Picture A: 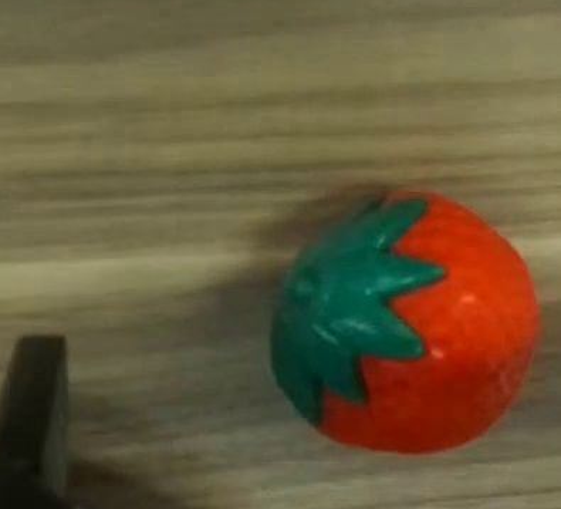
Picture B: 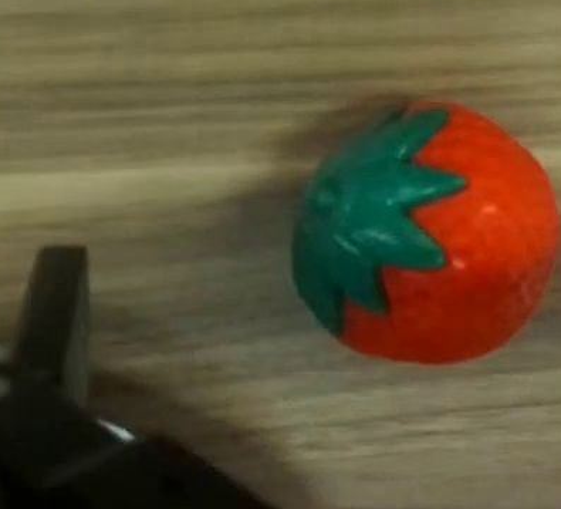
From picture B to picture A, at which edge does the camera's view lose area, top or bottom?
bottom
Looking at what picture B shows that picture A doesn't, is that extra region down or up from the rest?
down
